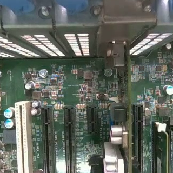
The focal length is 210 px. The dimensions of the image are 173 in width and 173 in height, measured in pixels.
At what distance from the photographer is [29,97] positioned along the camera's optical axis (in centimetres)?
19.8

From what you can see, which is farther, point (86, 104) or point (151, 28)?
point (86, 104)

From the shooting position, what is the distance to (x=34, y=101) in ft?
0.628

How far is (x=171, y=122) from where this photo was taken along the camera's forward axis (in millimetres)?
175

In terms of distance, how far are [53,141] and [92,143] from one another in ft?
0.120

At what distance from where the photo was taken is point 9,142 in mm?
195

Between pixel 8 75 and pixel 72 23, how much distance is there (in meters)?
0.129

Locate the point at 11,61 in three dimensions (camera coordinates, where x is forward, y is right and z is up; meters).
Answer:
(0.198, -0.067, 0.022)

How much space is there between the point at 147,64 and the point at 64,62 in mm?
77

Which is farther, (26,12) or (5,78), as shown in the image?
(5,78)

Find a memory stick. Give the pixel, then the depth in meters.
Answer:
(161, 151), 0.182 meters

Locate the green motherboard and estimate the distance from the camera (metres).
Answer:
(69, 85), 0.197 metres

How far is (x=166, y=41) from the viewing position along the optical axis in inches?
4.78

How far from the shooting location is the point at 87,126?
192 millimetres

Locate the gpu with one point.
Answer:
(127,123)

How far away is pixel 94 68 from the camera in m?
0.196

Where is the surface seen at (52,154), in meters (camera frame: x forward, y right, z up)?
(0.197, -0.031, -0.063)

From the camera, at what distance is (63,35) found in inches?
4.14
